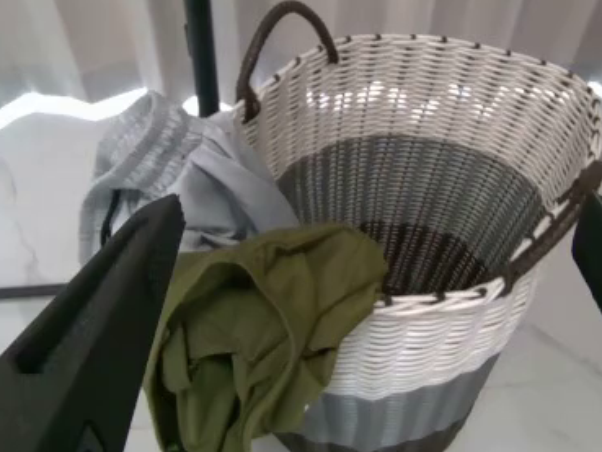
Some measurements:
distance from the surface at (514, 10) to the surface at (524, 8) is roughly 1.0 inches
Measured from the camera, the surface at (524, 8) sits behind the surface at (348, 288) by 33.0 inches.
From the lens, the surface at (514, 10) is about 46.0 inches away.
